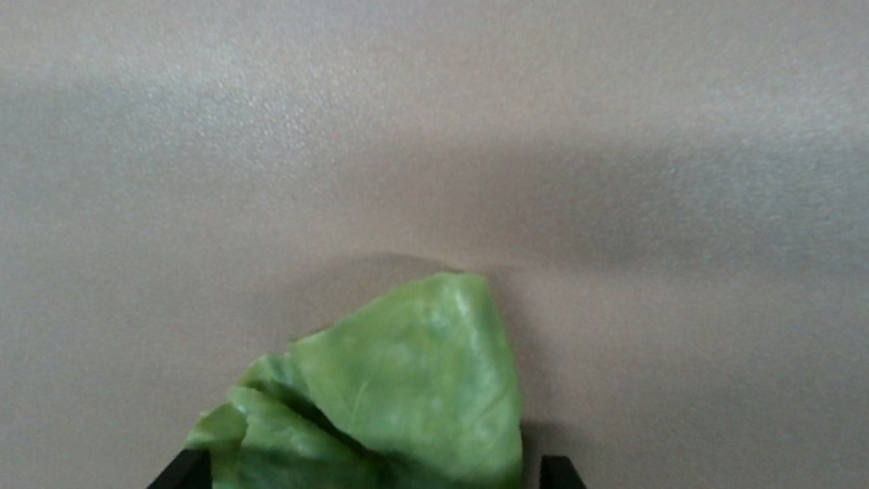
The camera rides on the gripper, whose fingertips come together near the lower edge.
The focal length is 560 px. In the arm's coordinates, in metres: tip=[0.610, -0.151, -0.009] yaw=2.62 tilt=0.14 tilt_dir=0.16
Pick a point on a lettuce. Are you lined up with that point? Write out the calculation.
Lettuce: at (367, 443)
Spot straight below the gripper: (376, 481)
Error right in the image ~ 0.003 m
Error up in the image ~ 0.025 m
Image right, in the arm's axes = (cos(yaw), sin(yaw)) = (cos(2.62), sin(2.62)) = (-0.867, 0.498)
Image up, in the arm's axes = (-sin(yaw), cos(yaw)) = (-0.498, -0.867)
Move = error right * image right + error up * image up = 0.003 * (-0.867, 0.498) + 0.025 * (-0.498, -0.867) = (-0.015, -0.020) m
Goal = tip + move = (0.610, -0.151) + (-0.015, -0.020) = (0.595, -0.171) m
Distance to move = sqrt((-0.015)**2 + (-0.020)**2) = 0.025 m
Lined up (within 0.02 m)? 0.025 >= 0.02, so no
